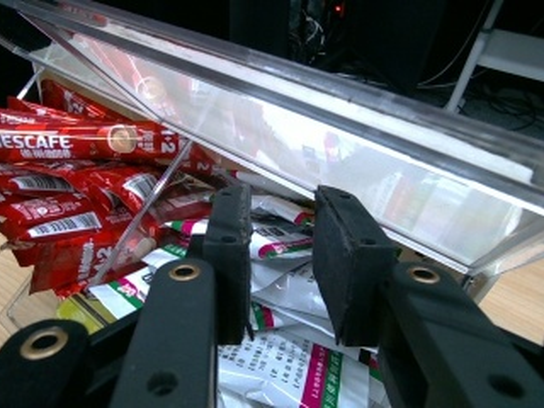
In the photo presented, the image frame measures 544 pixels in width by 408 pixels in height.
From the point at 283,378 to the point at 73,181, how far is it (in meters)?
0.129

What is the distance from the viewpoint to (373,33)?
1709 mm

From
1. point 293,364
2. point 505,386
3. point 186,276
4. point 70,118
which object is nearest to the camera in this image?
point 505,386

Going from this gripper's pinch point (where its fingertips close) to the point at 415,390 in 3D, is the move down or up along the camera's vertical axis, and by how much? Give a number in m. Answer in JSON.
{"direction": "down", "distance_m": 0.025}

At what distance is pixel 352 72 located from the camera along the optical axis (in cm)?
198.9

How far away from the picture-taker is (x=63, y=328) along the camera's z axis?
0.060m

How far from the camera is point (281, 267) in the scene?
153 millimetres

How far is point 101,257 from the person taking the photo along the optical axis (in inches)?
6.53

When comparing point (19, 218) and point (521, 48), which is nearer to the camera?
point (19, 218)

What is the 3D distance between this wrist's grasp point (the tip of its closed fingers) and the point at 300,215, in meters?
0.051

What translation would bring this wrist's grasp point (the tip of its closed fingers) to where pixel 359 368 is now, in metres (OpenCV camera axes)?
(0.033, 0.061, 0.041)

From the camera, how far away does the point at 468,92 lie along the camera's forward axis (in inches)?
73.56

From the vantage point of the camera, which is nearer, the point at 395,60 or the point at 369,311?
the point at 369,311

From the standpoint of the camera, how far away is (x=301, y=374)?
0.469ft

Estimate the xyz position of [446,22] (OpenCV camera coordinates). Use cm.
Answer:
(77.3, -80.6, 167.4)

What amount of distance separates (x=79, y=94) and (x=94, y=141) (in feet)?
0.188

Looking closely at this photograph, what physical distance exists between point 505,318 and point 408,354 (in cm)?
38.2

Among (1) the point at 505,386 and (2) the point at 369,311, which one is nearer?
(1) the point at 505,386

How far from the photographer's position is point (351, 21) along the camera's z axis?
183.8 centimetres

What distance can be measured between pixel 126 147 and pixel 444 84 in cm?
193.6

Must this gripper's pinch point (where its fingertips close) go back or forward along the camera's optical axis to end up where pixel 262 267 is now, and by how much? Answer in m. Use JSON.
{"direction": "forward", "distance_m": 0.041}

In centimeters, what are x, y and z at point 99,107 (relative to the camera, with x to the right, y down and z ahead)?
(-10.8, -6.0, 22.5)

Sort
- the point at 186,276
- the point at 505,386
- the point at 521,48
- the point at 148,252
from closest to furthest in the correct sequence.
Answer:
the point at 505,386, the point at 186,276, the point at 148,252, the point at 521,48

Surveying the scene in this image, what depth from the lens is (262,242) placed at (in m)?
0.150

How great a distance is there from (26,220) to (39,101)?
0.105m

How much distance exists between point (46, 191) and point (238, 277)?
155mm

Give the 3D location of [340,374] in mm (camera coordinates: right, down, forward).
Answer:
(27, 68, 149)
